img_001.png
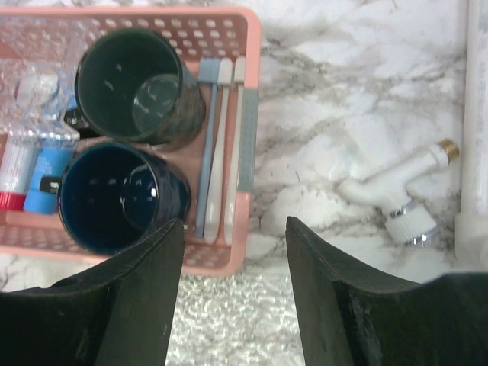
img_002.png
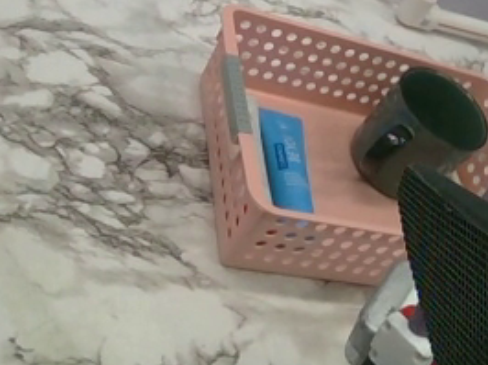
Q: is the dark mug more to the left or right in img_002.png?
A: Right.
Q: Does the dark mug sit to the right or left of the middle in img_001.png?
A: Left.
